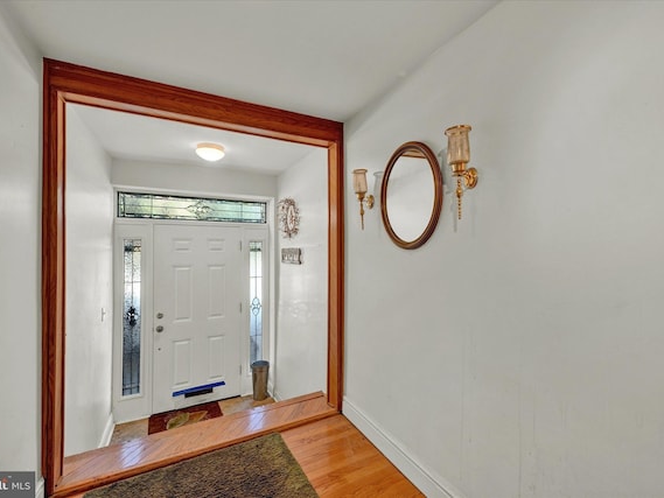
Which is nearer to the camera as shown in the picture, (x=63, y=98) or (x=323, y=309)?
(x=63, y=98)

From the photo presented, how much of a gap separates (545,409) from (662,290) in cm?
50

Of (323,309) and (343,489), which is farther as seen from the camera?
(323,309)

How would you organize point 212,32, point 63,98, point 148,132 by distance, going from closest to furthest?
1. point 212,32
2. point 63,98
3. point 148,132

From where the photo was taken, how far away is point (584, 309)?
90 centimetres

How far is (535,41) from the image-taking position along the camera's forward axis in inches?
40.4

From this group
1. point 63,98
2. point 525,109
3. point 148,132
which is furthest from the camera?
point 148,132

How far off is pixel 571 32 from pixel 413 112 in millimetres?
683

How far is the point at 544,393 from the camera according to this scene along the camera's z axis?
1.00 meters

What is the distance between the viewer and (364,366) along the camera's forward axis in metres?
1.94

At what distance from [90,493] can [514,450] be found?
184 centimetres

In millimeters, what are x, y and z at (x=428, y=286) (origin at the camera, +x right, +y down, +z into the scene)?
(447, 173, 1438)

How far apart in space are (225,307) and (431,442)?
2754mm

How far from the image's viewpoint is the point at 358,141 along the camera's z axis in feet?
6.56

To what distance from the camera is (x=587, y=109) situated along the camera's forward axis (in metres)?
0.90

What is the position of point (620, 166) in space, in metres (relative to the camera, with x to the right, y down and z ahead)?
(0.76, -0.22, 0.83)

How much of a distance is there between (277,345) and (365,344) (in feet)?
6.37

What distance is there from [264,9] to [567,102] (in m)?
1.08

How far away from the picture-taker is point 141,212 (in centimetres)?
323

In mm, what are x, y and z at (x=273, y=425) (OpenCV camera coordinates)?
(-372, 1119, 1960)

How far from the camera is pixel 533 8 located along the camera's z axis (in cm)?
103

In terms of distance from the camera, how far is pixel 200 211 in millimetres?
3508

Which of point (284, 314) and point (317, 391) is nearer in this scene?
point (317, 391)
